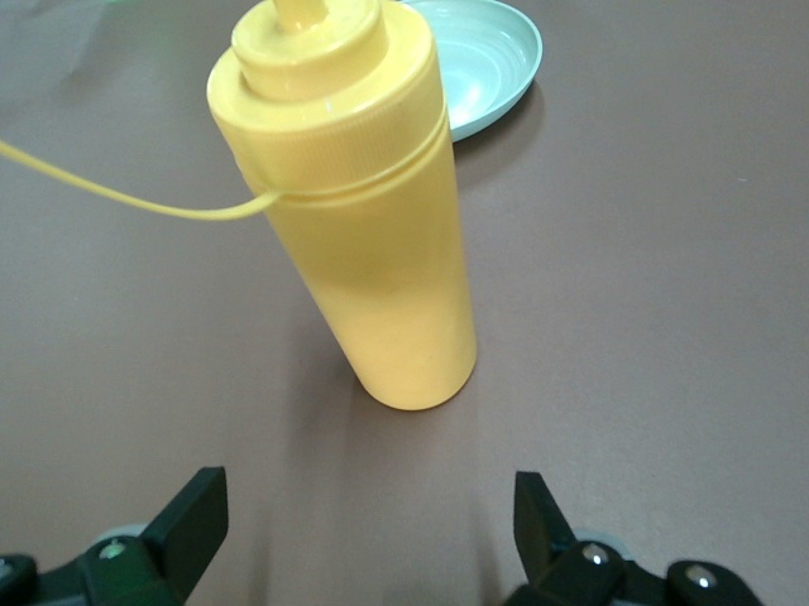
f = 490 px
Q1. In gripper coordinates, how is the bottle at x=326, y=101 offset from the fingertips?
A1. 0.8 cm to the left, 11.2 cm up, 4.0 cm back

